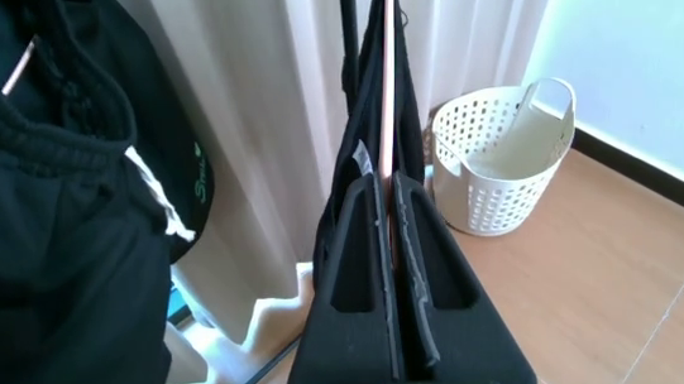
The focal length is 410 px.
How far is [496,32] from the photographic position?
1209 millimetres

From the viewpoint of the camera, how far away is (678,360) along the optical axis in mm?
1015

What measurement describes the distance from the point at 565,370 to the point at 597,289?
0.905 feet

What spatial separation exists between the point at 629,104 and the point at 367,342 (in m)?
1.510

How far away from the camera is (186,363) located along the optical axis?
1030 mm

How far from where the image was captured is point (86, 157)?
29.0cm

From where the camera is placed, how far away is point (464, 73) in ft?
4.050

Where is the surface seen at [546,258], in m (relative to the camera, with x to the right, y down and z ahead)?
(0.632, 0.205, 1.242)

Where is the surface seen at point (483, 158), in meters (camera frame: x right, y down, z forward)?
(0.498, -0.118, 1.437)

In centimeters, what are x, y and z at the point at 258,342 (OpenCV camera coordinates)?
(-23.6, 42.9, 116.3)

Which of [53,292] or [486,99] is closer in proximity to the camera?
[53,292]

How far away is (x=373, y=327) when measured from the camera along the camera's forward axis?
0.084 metres

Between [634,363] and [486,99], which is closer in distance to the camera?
[634,363]

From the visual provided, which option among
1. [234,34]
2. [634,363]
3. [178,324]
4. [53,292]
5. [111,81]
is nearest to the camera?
[53,292]

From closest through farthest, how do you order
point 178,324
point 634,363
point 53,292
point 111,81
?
point 53,292
point 111,81
point 634,363
point 178,324

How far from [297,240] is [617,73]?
3.574 feet

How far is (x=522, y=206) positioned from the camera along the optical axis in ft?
3.870

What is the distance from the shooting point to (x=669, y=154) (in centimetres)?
125.0

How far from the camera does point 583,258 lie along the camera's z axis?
123.0 cm

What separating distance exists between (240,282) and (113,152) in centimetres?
80.7

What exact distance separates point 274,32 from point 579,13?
102.3 centimetres

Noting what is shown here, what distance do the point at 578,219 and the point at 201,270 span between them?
1.159 m

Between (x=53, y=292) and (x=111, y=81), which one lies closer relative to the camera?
(x=53, y=292)
